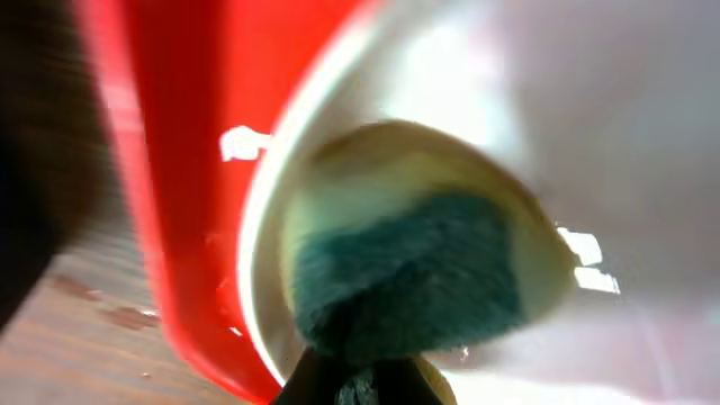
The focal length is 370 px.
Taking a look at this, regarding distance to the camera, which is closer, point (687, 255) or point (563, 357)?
point (687, 255)

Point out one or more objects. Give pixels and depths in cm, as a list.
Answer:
- green-and-yellow sponge (416,269): 7.5 cm

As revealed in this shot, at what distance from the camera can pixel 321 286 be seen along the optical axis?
0.075 m

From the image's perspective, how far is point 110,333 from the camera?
0.152 meters

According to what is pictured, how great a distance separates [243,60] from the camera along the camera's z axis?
6.6 cm

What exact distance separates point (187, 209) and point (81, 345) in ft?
0.439

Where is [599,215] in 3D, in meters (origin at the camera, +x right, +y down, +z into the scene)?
(0.048, 0.002, 0.073)

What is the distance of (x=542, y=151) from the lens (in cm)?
6.6

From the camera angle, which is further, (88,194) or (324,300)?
(88,194)

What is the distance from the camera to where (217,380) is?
0.411 ft

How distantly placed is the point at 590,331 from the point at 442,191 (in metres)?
0.061

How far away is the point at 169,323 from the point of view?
10.7 cm

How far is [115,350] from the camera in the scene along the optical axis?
0.531 ft

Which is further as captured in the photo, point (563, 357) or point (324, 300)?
point (563, 357)

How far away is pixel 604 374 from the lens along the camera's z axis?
0.344 feet

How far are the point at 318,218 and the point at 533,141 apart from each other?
0.144 ft

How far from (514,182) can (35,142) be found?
113mm

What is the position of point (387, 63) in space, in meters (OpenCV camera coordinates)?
(0.005, -0.024, 0.062)
